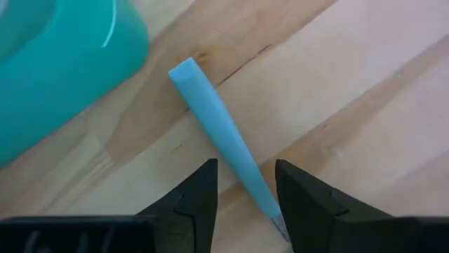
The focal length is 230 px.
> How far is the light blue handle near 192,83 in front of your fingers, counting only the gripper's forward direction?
1cm
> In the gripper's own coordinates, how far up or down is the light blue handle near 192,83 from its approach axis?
up by 4cm
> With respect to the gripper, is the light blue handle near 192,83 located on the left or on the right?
left
